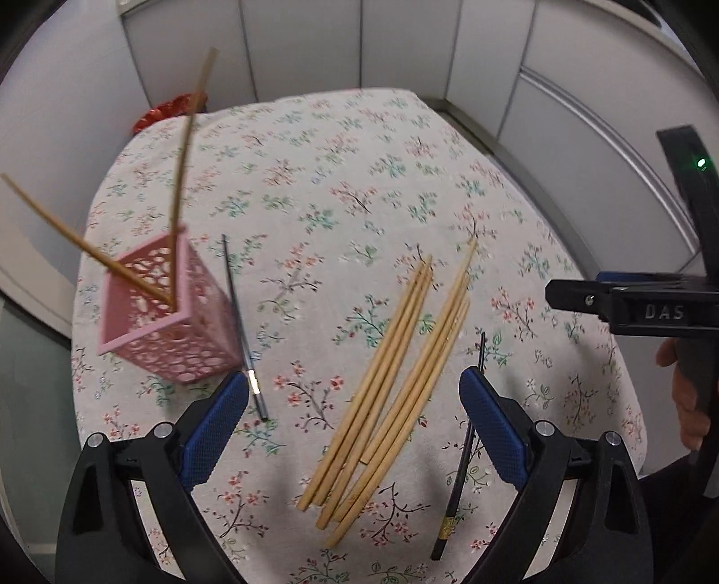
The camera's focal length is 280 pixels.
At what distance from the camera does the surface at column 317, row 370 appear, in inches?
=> The camera is 8.3 in from the surface at column 317, row 370.
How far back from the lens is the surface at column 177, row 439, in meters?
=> Depth: 0.061 m.
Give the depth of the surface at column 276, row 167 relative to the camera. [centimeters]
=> About 32.6 cm.
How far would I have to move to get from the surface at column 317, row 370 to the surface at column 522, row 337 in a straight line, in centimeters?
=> I get 18.5 cm.
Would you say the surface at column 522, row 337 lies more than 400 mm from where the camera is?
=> nope
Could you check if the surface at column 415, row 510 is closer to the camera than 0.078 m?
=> nope
